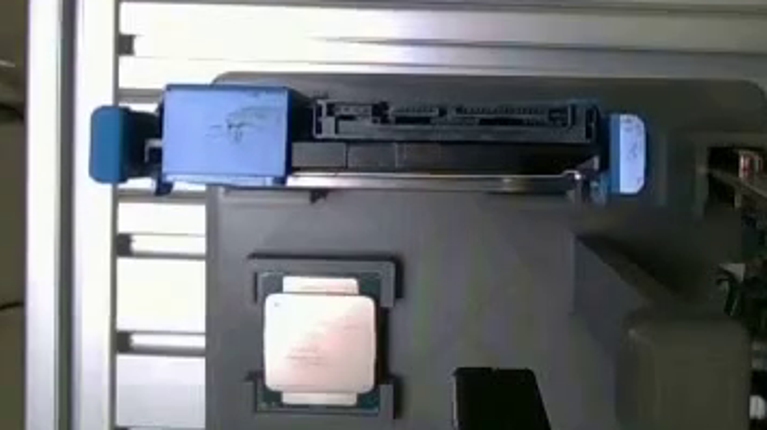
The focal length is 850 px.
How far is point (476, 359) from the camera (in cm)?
33.2
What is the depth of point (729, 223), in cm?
32.9
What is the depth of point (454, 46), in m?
0.336
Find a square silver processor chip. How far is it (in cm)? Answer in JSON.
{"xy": [316, 336], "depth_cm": 31.9}
